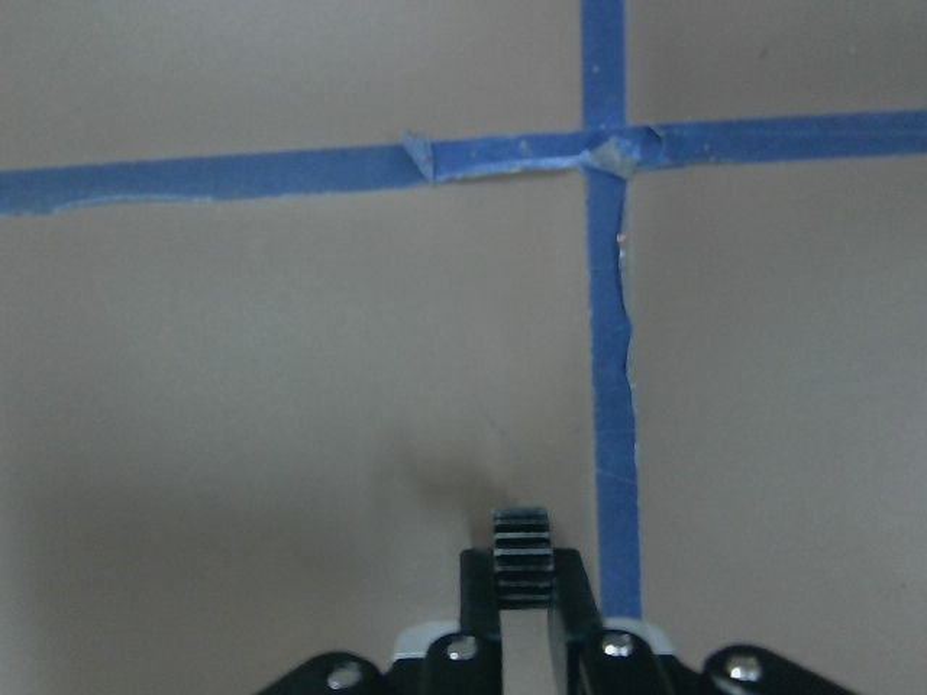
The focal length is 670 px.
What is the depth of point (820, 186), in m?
0.163
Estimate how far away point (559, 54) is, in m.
0.158
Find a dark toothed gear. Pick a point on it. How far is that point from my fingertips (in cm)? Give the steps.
Where the fingertips would meet: at (519, 591), depth ≈ 16.0 cm
Dark toothed gear: at (523, 553), depth ≈ 14.8 cm
Ahead = object depth − fingertip depth = 14.8 − 16.0 = -1.2 cm
Right of the fingertips ≈ 0.0 cm
Down from the fingertips ≈ -1.3 cm
Straight-line distance = √(ahead² + right² + down²) = √((-1.2)² + 0.0² + (-1.3)²) = 1.8 cm
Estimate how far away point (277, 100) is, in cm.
15.7
